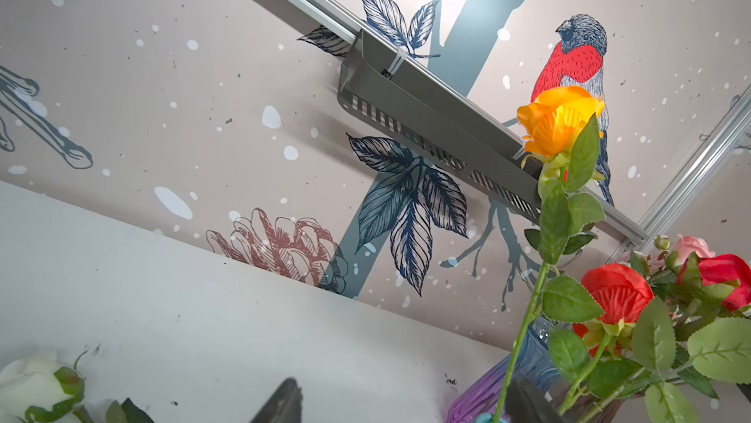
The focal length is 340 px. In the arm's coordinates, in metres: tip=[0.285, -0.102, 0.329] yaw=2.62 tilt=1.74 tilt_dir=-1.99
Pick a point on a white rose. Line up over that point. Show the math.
White rose: at (28, 382)
Going straight down, the gripper lands: below the picture
Offset right in the picture ≈ -0.185 m
Offset up in the picture ≈ 0.158 m
Picture right, in the arm's axes = (cos(yaw), sin(yaw)) = (cos(2.62), sin(2.62)) = (-0.867, 0.498)
Picture up, in the arm's axes = (-sin(yaw), cos(yaw)) = (-0.498, -0.867)
Move = offset right × picture right + offset up × picture up = -0.185 × (-0.867, 0.498) + 0.158 × (-0.498, -0.867) = (0.082, -0.229) m
New position = tip + move = (0.285, -0.102) + (0.082, -0.229) = (0.367, -0.331) m
Distance to move = √(0.082² + (-0.229)²) = 0.243 m
Lined up before the move (within 0.02 m)? 0.243 ≥ 0.02, so no
